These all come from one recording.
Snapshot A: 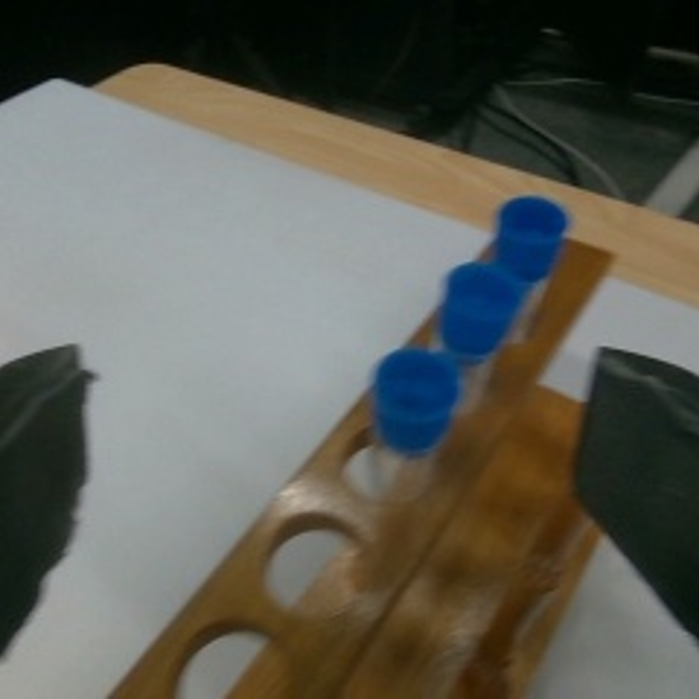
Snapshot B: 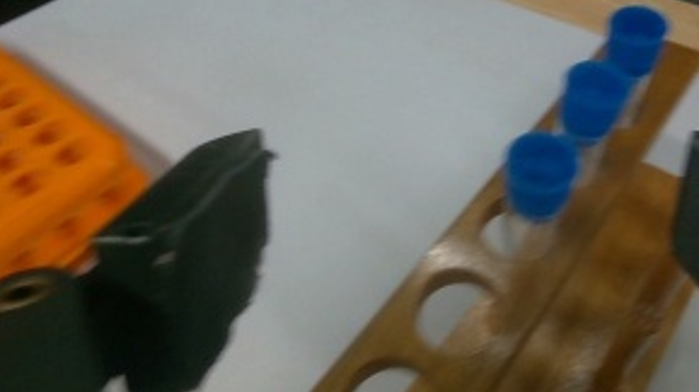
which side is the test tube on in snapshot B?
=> right
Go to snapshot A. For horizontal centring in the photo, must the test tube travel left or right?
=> left
